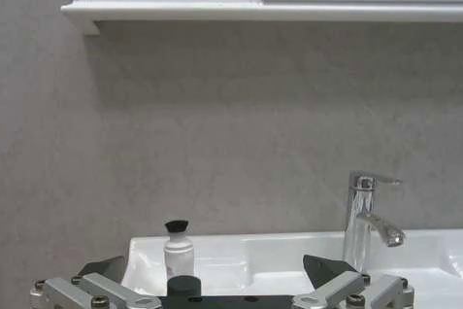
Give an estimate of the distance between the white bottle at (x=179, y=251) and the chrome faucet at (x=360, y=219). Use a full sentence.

From the white bottle at (x=179, y=251) to the chrome faucet at (x=360, y=219) it is 12.9 inches.

